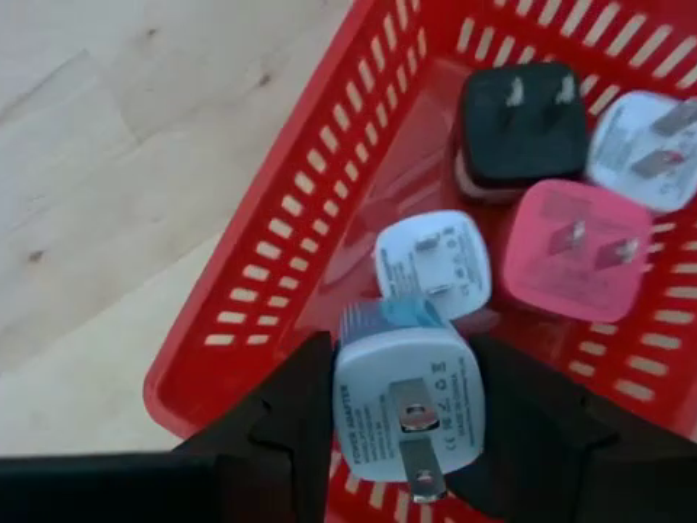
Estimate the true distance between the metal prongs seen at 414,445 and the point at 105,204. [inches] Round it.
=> roughly 6 inches
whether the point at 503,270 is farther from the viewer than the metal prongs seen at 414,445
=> yes
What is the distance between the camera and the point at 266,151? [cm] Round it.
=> Close to 17 centimetres.
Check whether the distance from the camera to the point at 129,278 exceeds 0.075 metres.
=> yes
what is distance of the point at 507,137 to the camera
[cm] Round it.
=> Looks like 13 centimetres.
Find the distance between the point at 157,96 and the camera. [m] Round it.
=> 0.18 metres from the camera.
